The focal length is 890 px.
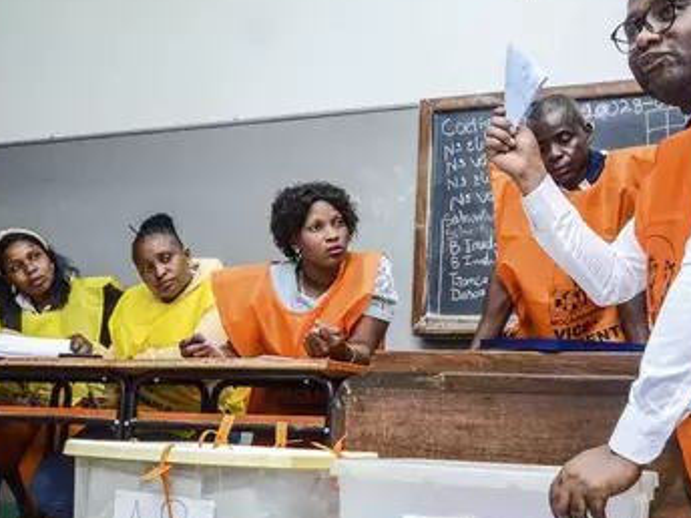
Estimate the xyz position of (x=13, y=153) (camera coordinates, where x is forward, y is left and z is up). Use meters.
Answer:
(4.72, 1.71, 0.54)

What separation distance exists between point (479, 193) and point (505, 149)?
2243 millimetres

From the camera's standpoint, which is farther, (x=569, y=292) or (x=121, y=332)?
(x=121, y=332)

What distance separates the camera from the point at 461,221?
140 inches

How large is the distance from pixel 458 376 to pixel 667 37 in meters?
0.61

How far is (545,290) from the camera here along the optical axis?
2350 millimetres

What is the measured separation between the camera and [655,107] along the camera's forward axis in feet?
10.9

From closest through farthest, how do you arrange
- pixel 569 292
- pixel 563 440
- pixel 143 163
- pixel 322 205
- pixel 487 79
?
1. pixel 563 440
2. pixel 569 292
3. pixel 322 205
4. pixel 487 79
5. pixel 143 163

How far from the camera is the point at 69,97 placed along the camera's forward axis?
4.66 metres

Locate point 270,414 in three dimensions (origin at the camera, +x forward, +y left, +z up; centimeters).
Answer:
(251, 21, -44)

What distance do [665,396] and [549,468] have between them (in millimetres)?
225

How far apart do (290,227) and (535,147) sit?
5.63 feet

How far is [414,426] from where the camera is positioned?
57.5 inches

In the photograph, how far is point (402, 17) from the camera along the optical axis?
13.0 feet

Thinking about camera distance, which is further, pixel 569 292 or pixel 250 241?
pixel 250 241

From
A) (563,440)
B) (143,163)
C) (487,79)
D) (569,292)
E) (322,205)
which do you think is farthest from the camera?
(143,163)

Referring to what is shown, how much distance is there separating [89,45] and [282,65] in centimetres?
117

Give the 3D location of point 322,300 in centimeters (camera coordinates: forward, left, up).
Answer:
(281, 7, -13)

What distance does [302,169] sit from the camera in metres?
3.99

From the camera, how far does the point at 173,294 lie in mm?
3324

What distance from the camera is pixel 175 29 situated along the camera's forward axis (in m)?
4.47

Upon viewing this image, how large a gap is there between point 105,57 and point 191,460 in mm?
3698
